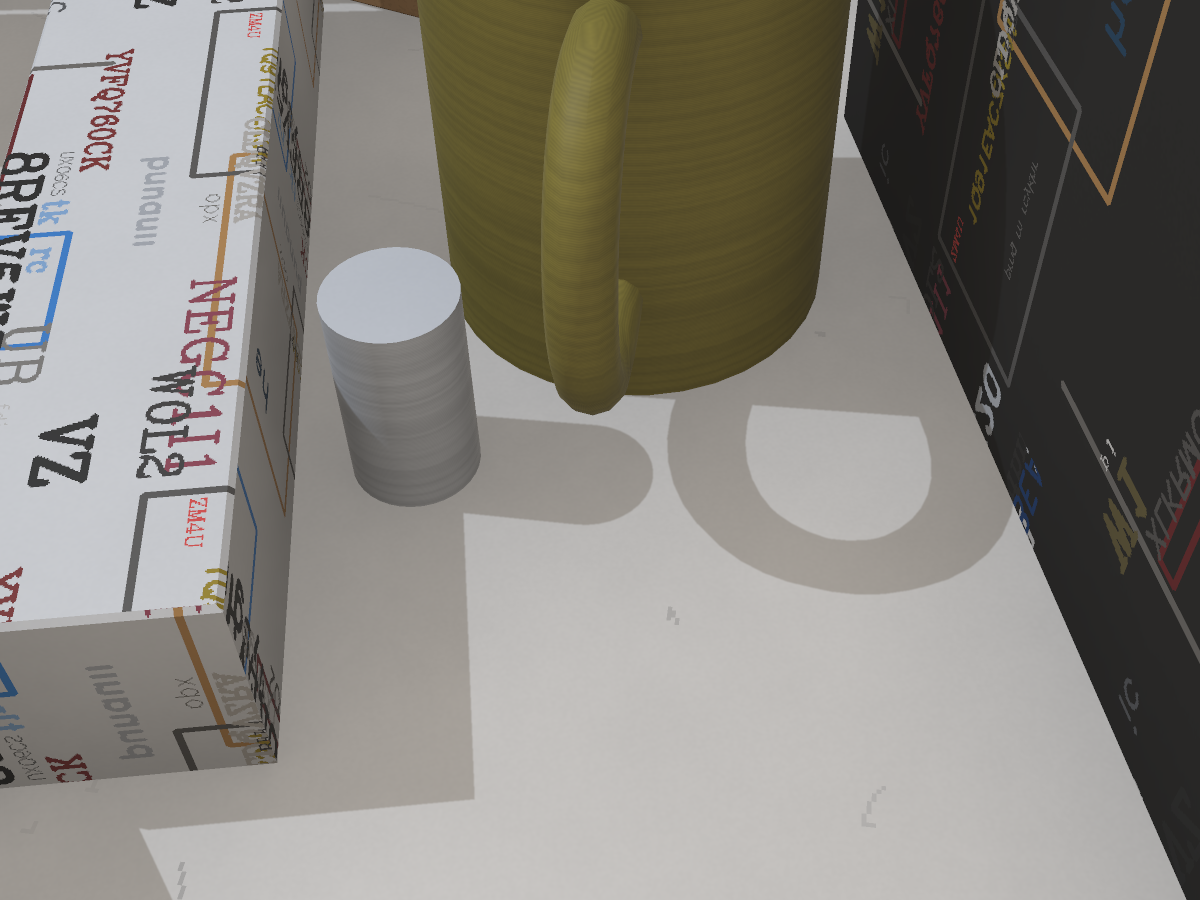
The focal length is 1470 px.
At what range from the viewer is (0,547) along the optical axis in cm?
18.5

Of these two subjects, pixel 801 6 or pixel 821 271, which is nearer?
pixel 801 6

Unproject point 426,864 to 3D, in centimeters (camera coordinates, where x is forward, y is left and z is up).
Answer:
(19.5, 2.3, -5.5)

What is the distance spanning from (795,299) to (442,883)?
0.381ft

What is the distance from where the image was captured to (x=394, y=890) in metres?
0.19

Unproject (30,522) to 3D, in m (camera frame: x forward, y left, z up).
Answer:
(0.187, 0.072, -0.009)

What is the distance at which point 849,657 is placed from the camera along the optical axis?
21.5 centimetres

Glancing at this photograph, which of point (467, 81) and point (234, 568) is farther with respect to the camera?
point (467, 81)

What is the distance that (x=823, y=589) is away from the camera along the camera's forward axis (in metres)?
0.22

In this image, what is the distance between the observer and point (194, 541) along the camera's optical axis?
18.5 cm

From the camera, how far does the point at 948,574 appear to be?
225mm

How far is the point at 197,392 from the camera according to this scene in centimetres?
20.2

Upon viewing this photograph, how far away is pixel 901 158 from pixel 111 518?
15.5 cm

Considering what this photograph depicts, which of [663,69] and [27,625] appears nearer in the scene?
[27,625]

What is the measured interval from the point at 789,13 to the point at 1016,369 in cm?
6.4

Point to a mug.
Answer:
[684, 190]

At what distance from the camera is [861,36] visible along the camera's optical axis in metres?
0.28

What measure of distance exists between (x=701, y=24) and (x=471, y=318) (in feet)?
0.26
